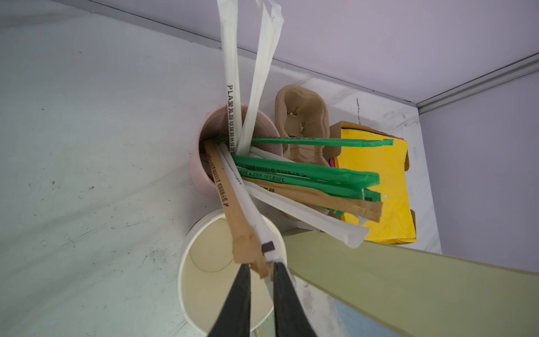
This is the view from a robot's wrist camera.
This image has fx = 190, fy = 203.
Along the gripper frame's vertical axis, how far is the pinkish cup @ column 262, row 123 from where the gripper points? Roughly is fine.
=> up: 3 cm
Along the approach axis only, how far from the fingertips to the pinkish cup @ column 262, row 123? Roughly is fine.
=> 16 cm
